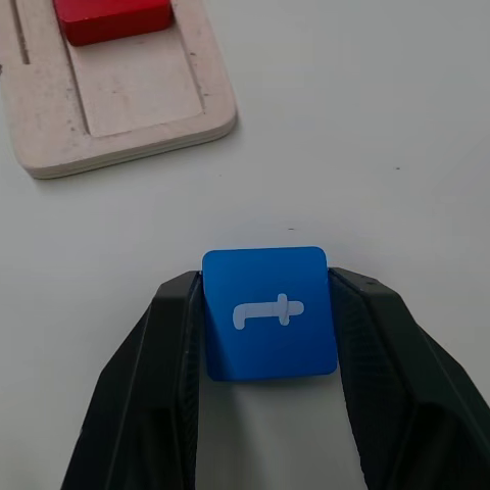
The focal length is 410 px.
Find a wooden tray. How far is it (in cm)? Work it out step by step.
Location: (88, 107)
Edge pixels: (2, 92), (218, 48)
Span in the image = √((218 - 2)² + (92 - 48)²) = 220 px
Physical span ≈ 5.9 cm
Depth = focal length · physical span / span in the image = 410 · 5.9 / 220 = 11.0 cm
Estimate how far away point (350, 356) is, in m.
0.083
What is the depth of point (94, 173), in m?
0.110
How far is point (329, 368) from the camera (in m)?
0.089
